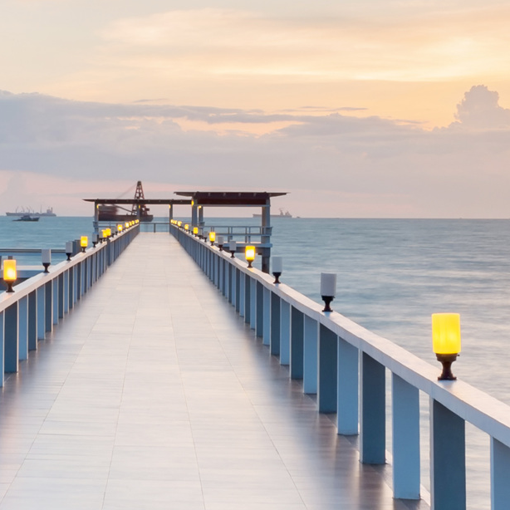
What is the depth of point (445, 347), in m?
5.434
